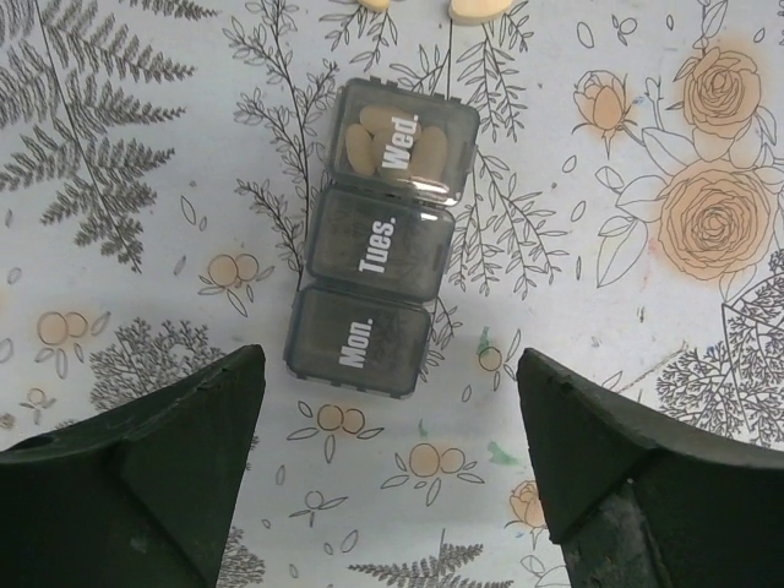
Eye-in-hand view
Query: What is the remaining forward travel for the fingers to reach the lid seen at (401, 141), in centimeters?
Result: The lid seen at (401, 141): 3.4 centimeters.
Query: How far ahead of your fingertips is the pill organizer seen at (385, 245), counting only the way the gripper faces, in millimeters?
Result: 16 millimeters ahead.
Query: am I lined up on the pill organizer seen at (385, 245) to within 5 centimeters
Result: yes
